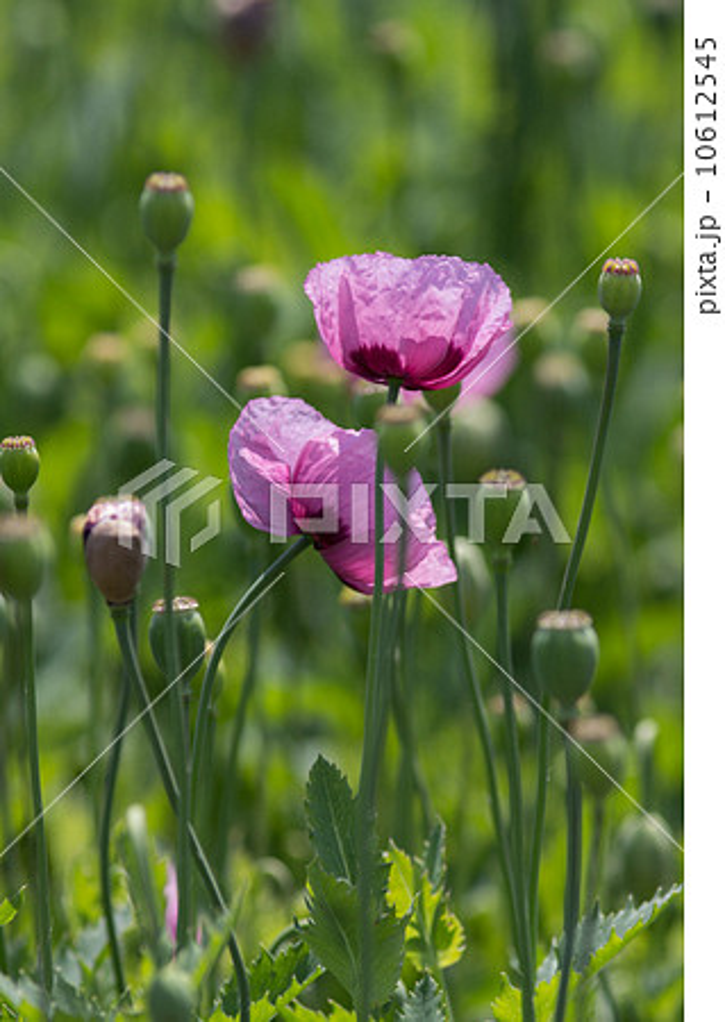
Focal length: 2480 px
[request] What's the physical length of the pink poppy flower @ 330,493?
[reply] Around 107 millimetres.
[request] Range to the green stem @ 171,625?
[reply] Around 974 millimetres.
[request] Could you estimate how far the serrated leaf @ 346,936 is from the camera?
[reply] Around 967 millimetres.
